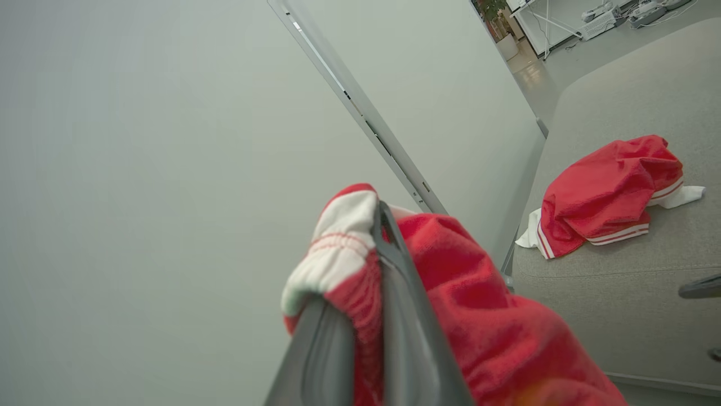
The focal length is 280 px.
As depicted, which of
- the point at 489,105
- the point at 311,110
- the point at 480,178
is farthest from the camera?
the point at 489,105

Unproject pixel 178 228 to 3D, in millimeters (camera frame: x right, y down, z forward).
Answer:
(-293, 56, 432)

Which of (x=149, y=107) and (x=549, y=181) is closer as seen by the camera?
(x=149, y=107)

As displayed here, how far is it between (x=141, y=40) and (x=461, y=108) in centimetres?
93.9

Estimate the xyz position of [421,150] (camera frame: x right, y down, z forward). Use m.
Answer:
(0.183, -0.132, 0.838)

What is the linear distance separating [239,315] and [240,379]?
0.329 feet

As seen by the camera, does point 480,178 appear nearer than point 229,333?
No

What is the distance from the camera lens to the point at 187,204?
0.447 metres

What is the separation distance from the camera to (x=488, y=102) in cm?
112.9

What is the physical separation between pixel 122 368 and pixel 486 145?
114.5 cm

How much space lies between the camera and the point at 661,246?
37.2cm

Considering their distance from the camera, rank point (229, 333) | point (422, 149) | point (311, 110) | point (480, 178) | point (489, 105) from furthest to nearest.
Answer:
point (489, 105), point (480, 178), point (422, 149), point (311, 110), point (229, 333)

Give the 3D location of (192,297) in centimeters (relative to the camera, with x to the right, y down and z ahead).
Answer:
(-26.6, 16.5, 42.4)

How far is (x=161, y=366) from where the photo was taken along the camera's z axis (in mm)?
380

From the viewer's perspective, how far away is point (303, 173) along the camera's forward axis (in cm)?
59.5

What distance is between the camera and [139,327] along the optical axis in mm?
375

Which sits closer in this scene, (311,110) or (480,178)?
(311,110)

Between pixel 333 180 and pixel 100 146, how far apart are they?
16.19 inches

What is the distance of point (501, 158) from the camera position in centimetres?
108.2

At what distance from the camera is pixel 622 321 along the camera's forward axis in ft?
1.322

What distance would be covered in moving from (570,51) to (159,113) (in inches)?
161.39

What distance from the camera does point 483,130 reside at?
106.0 cm

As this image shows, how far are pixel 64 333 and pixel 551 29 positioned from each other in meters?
4.513
